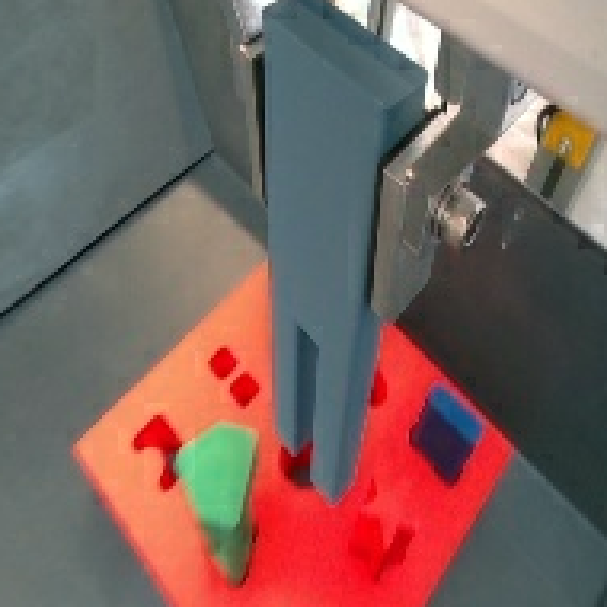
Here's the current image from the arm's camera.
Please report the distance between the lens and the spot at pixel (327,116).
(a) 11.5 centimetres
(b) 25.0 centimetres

a

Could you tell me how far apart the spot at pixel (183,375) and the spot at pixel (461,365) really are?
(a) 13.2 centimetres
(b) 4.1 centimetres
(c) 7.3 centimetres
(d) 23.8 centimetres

d

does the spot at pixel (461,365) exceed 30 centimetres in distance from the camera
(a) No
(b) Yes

b

